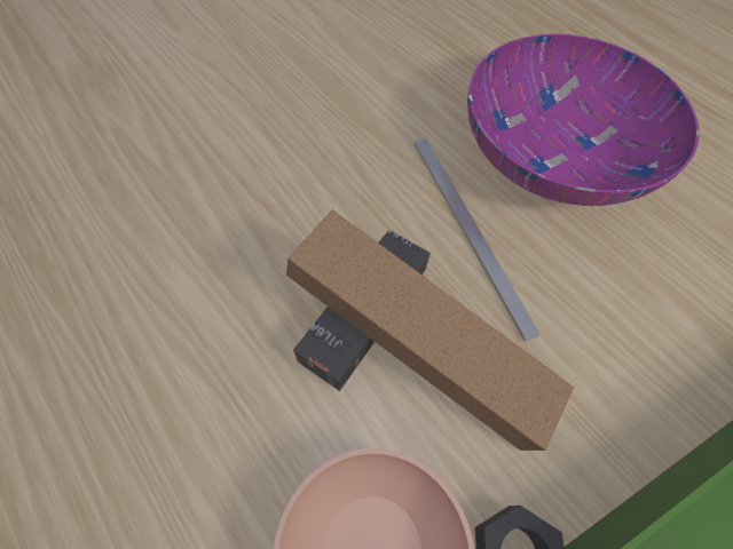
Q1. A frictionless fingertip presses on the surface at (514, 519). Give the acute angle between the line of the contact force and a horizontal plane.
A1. Approx. 90 deg

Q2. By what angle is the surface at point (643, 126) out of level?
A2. Approx. 45 deg

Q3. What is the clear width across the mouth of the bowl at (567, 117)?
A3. Approx. 157 millimetres

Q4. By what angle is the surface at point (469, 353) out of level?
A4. Approx. 13 deg

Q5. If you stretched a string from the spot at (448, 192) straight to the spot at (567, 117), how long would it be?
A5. Approx. 134 millimetres

